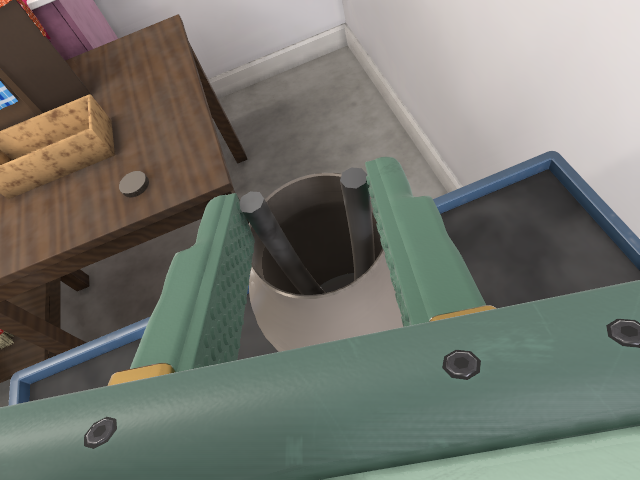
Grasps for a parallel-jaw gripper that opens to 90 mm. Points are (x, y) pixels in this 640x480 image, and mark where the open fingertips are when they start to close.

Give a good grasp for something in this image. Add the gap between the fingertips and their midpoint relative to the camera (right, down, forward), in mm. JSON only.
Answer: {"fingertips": [[118, 197], [151, 173]], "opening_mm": 86, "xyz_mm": [-402, -118, 988]}

